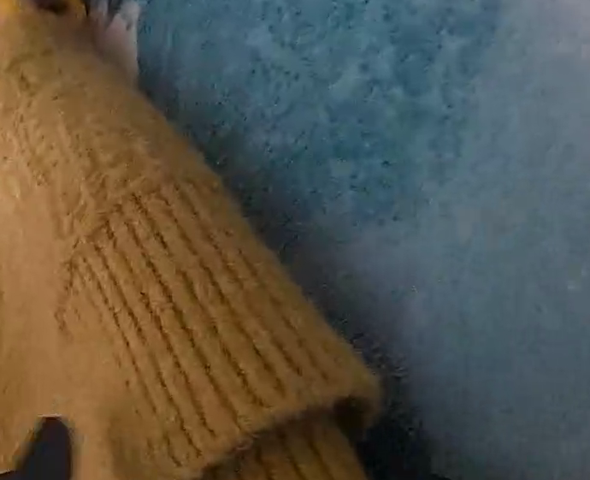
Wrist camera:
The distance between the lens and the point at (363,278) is 12.1 cm.
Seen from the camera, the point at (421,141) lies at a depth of 10.8 cm.
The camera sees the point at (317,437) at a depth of 9.8 cm.
